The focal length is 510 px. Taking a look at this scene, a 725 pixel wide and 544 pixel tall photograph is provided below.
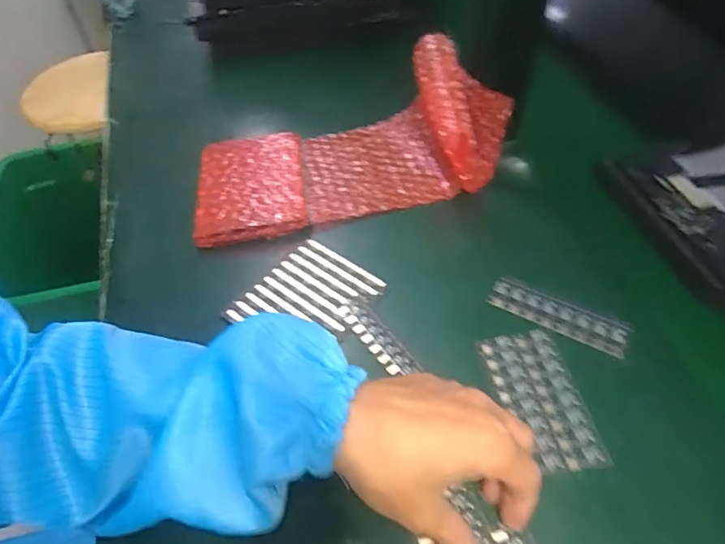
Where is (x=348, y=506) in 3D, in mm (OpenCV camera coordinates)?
(-8, 136, 295)

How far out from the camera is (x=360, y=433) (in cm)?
24.0

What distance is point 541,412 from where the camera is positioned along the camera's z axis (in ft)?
1.082

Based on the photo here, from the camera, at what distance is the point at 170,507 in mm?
242

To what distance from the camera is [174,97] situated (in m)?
0.607

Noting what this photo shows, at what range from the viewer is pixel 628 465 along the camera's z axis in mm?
314

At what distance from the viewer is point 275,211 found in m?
0.427

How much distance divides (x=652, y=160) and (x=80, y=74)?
1145 mm

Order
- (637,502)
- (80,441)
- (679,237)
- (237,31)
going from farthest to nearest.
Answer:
1. (237,31)
2. (679,237)
3. (637,502)
4. (80,441)

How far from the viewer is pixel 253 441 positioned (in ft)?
0.738

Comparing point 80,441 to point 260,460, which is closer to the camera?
point 260,460

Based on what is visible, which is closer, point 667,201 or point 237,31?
point 667,201

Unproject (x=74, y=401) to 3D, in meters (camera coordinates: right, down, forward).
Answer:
(-0.154, 0.069, 0.267)

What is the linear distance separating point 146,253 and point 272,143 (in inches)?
6.07

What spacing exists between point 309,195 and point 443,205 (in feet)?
0.388

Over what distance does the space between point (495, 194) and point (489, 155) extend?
0.113 ft

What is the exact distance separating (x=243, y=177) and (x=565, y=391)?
0.314 metres

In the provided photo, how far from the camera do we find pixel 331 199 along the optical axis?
17.73 inches

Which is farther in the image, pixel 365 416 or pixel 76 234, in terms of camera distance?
pixel 76 234

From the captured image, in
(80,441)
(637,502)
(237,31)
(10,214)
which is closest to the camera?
(80,441)

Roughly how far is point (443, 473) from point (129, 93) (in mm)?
592

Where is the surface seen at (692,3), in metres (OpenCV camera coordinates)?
(0.638, -0.521, 1.008)

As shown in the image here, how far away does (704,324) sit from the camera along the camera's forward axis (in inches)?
14.30
